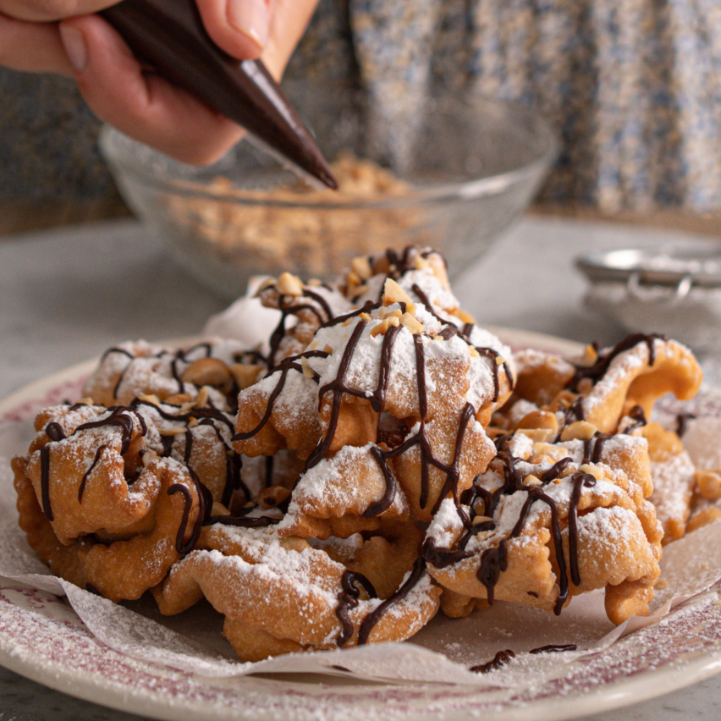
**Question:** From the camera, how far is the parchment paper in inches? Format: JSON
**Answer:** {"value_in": 16.7}

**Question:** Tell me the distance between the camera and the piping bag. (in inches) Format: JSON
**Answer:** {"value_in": 21.9}

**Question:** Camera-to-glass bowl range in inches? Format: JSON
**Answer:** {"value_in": 25.1}

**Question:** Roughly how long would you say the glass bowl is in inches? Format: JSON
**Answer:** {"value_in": 6.8}

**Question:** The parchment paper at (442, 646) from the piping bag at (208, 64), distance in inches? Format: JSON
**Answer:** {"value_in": 8.9}

